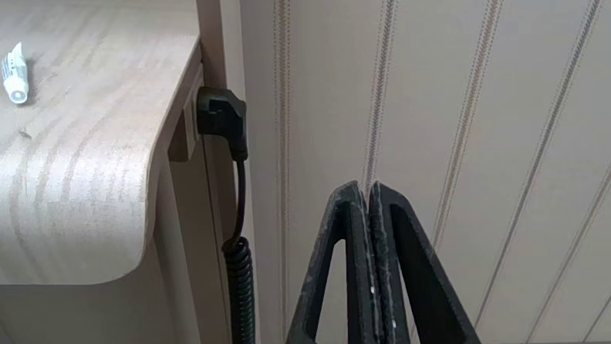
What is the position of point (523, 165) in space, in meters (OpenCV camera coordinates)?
(0.322, -0.010, 0.724)

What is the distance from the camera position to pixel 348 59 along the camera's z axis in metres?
0.624

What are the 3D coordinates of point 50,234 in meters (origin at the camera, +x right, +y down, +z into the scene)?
(-0.132, 0.033, 0.258)

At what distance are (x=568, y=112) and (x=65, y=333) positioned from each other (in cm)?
89.8

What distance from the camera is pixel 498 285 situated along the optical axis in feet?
2.913

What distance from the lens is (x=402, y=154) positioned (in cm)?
70.9

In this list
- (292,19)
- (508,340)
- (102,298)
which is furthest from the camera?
(508,340)

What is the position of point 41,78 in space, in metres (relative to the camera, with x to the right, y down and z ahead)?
(-0.175, -0.061, 0.339)

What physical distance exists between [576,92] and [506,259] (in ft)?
1.058

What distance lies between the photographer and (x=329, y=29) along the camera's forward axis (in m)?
0.602

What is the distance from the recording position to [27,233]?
0.259 metres

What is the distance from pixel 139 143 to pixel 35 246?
0.076 metres

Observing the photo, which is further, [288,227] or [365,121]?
[288,227]

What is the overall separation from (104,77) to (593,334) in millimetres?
1057

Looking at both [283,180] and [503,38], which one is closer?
[503,38]

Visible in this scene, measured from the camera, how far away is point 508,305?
0.926 meters

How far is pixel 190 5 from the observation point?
46.4 centimetres

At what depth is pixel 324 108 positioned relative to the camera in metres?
0.663

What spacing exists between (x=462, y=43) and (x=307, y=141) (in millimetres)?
235

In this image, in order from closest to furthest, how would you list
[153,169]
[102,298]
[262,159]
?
1. [153,169]
2. [262,159]
3. [102,298]

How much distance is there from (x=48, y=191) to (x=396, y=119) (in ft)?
1.626

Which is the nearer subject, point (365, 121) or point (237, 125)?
point (237, 125)

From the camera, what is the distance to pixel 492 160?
71.7 cm
